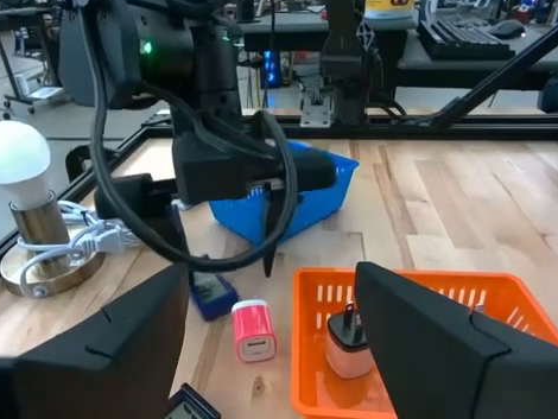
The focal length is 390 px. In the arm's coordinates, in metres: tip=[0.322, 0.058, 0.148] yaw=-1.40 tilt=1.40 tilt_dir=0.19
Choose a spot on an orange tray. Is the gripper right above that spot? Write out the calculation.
Orange tray: at (515, 303)
Spot straight below the gripper: below the picture
Gap right in the picture ≈ 0.159 m
Gap up in the picture ≈ 0.099 m
Picture right, in the arm's axes = (cos(yaw), sin(yaw)) = (cos(-1.40), sin(-1.40)) = (0.170, -0.985)
Picture up, in the arm's axes = (-sin(yaw), cos(yaw)) = (0.985, 0.170)
Move = gap right × picture right + gap up × picture up = 0.159 × (0.170, -0.985) + 0.099 × (0.985, 0.170) = (0.125, -0.140) m
Goal = tip + move = (0.322, 0.058) + (0.125, -0.140) = (0.447, -0.082) m
Distance to move = √(0.125² + (-0.140)²) = 0.188 m
Lined up (within 0.02 m)? 0.188 ≥ 0.02, so no
